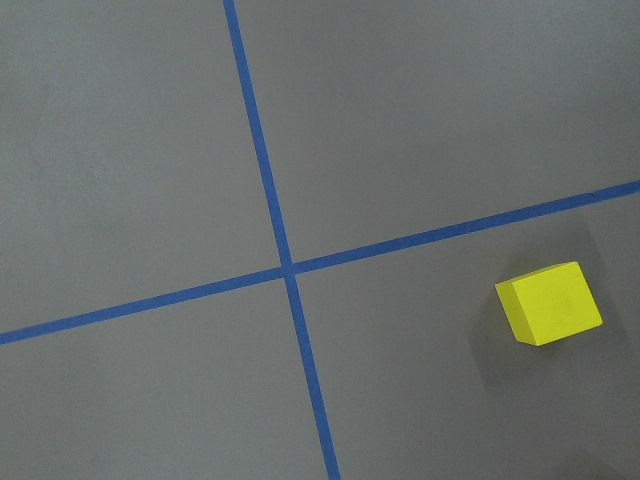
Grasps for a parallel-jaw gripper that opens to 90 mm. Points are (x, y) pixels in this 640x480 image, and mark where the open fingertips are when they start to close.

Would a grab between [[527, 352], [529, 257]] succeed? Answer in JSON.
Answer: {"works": true}

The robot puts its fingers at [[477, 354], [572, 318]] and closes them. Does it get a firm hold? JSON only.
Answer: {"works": false, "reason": "finger_hits_object"}

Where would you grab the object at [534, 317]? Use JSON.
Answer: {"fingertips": [[520, 254], [557, 352]]}

